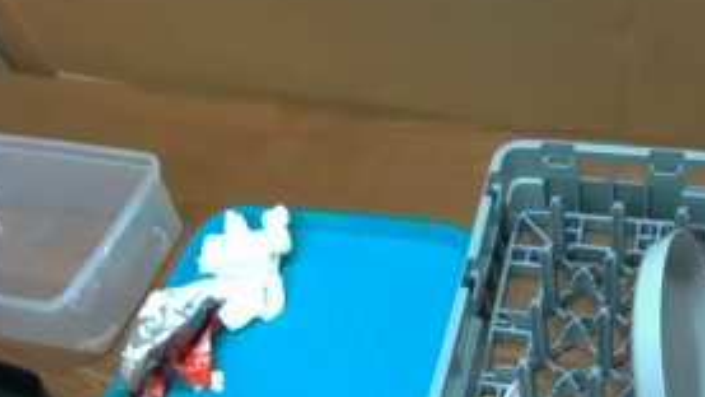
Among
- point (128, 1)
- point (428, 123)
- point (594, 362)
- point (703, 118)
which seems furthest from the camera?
point (128, 1)

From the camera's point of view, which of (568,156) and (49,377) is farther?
(49,377)

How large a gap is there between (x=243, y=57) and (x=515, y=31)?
349mm

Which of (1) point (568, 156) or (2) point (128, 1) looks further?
(2) point (128, 1)

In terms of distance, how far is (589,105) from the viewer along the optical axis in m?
0.83

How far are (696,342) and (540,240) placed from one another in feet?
0.66

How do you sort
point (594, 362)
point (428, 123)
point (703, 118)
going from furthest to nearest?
point (428, 123), point (703, 118), point (594, 362)

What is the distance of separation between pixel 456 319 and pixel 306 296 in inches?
8.49

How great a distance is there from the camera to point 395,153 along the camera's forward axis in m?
0.91

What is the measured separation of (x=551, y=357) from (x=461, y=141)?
29.7 cm

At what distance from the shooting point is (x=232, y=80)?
1035 millimetres

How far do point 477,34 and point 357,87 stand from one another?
18.1 cm

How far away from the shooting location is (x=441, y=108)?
0.92 meters

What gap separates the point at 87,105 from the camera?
110.2 centimetres

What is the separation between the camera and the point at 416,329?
746mm

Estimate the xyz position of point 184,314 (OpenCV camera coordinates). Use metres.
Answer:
(-0.145, 0.102, 0.763)

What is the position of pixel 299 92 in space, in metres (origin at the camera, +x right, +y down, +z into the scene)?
(-0.060, -0.127, 1.000)

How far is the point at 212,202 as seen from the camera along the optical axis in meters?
0.93

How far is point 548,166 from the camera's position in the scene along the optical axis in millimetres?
725

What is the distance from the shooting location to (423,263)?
0.79 m

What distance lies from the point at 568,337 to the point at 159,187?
16.35 inches

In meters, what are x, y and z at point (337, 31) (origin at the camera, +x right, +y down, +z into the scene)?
(-0.013, -0.180, 0.894)

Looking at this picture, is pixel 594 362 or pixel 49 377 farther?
pixel 49 377
